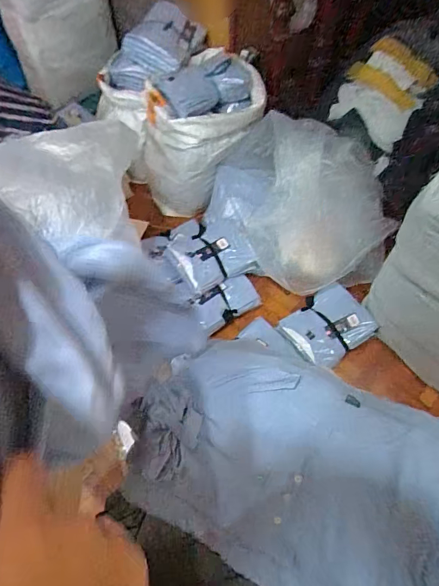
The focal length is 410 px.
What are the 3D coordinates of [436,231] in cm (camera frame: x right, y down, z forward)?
(50.2, -14.3, 94.9)

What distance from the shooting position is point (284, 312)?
1419 millimetres

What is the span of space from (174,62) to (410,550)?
1.459 metres

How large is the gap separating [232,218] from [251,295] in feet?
0.916

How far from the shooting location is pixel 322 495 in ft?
2.005

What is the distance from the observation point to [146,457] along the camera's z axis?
2.148ft

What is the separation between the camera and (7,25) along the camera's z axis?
1600mm

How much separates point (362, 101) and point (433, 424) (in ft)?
4.512

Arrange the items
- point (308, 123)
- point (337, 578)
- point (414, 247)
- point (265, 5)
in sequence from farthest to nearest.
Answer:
point (265, 5) → point (308, 123) → point (414, 247) → point (337, 578)

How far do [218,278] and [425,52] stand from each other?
1.153m

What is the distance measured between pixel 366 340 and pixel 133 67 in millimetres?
1224

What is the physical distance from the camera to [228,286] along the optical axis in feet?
4.548

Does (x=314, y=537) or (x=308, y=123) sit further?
(x=308, y=123)

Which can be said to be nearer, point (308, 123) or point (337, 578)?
point (337, 578)

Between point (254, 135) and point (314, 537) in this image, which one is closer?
point (314, 537)

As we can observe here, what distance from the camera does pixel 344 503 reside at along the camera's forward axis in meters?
0.602

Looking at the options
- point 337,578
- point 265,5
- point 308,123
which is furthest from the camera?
point 265,5

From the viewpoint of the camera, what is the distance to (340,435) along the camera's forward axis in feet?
2.113

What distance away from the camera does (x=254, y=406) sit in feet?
2.208

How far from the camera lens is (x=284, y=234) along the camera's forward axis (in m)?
1.385

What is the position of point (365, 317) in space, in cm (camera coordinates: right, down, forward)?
(46.5, 7.7, 130.4)

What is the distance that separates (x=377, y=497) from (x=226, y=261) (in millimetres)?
903

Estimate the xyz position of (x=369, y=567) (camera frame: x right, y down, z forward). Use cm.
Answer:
(20.5, 37.6, 56.4)
